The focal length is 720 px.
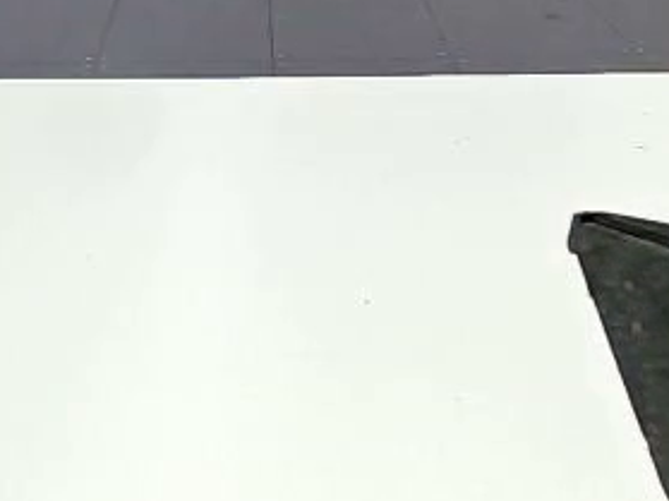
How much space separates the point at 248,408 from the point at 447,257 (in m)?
0.12

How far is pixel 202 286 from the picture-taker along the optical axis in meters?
0.30

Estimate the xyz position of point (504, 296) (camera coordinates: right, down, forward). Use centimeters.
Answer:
(6.9, 1.8, 30.5)

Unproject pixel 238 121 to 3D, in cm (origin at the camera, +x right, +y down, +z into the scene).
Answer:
(-5.5, -7.4, 40.7)

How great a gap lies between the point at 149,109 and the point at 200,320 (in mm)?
177

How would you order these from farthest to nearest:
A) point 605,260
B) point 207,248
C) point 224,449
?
point 207,248 → point 224,449 → point 605,260

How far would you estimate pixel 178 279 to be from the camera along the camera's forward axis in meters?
0.30

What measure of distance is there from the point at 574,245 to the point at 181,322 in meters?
0.21

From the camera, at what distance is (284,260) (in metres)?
0.32

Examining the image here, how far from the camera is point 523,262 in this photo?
32.2 centimetres

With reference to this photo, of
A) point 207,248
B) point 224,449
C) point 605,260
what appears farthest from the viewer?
point 207,248

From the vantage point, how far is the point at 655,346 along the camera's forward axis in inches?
3.36

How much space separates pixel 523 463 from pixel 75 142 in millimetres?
276

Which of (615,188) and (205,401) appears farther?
(615,188)

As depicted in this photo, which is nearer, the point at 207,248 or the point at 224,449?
the point at 224,449

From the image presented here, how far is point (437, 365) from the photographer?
27.5 centimetres

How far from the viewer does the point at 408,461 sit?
0.24 meters

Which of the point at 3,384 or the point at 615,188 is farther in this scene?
the point at 615,188

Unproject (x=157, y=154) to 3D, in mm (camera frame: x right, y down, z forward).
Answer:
(-95, -51, 377)

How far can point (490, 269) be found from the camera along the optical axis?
0.32 meters

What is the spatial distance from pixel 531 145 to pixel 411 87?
87mm

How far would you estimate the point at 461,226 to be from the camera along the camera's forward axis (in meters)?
0.34

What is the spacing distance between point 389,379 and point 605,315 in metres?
0.18
